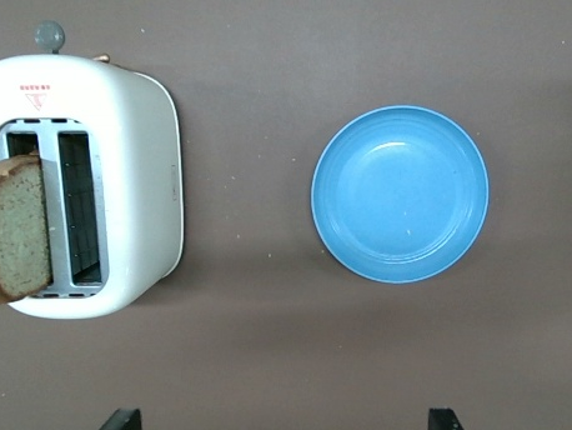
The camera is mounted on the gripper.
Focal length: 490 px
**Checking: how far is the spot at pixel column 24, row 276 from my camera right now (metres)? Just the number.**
0.387

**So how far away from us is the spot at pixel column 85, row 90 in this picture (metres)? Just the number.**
0.396

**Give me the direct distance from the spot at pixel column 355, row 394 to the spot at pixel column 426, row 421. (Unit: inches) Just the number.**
3.9

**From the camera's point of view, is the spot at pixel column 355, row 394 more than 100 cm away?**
Nope.

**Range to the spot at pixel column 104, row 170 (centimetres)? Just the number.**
40.4

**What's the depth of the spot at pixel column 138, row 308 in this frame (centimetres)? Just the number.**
58.8

